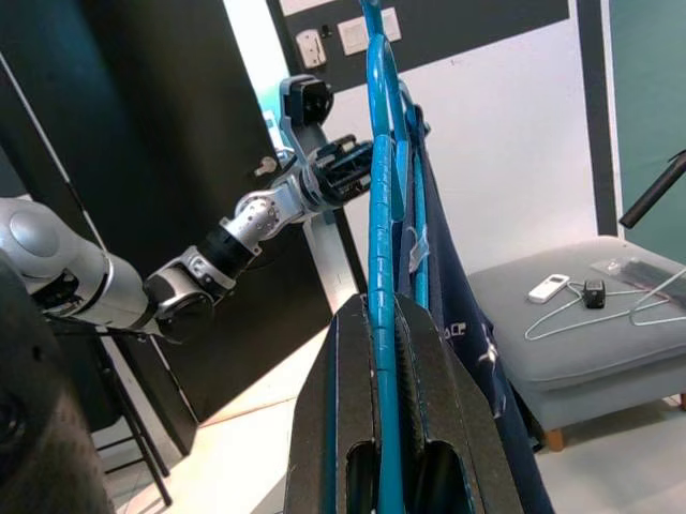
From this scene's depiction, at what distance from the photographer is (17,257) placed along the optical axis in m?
0.29

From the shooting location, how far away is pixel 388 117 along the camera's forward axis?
0.14 metres

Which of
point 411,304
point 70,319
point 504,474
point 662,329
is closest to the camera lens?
point 504,474

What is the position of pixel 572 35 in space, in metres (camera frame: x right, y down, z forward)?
(0.616, -0.556, 1.141)

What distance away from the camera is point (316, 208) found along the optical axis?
47.6 cm

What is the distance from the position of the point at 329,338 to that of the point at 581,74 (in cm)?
135.2

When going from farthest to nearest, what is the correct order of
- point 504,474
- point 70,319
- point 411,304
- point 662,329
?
point 662,329, point 70,319, point 411,304, point 504,474

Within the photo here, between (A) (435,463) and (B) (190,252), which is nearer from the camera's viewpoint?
(A) (435,463)

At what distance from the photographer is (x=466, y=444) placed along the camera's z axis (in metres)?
0.06

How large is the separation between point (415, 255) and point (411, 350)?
66 millimetres

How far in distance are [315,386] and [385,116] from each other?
0.314ft

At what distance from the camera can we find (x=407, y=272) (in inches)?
5.26

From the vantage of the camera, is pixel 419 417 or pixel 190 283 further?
pixel 190 283

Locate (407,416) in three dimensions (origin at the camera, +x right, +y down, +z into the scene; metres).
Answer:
(0.011, 0.028, 0.071)

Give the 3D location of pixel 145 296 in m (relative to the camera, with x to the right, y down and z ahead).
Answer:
(-0.188, 0.048, 0.419)

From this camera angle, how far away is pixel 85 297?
1.159ft

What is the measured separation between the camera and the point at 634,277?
1.12 metres

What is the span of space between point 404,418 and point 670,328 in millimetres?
1106

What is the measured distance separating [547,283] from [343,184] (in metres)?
0.96

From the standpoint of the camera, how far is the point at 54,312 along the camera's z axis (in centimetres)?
34.1

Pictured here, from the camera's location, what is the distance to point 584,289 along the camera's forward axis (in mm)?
1080

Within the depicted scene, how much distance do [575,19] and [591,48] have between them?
87 millimetres
